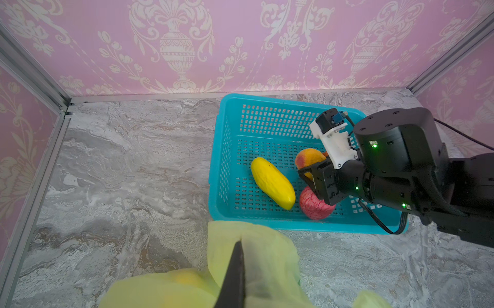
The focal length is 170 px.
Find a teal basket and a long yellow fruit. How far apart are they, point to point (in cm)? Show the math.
Teal basket: at (261, 125), depth ≈ 44.4 cm
Long yellow fruit: at (273, 183), depth ≈ 36.0 cm
Gap across the image ≈ 12.5 cm
Depth gap = 44.4 - 36.0 = 8.4 cm
Distance = sqrt(gap across the image^2 + depth gap^2) = sqrt(12.5^2 + 8.4^2) = 15.1 cm
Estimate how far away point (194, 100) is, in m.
0.503
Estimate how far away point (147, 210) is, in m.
0.354
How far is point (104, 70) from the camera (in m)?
0.434
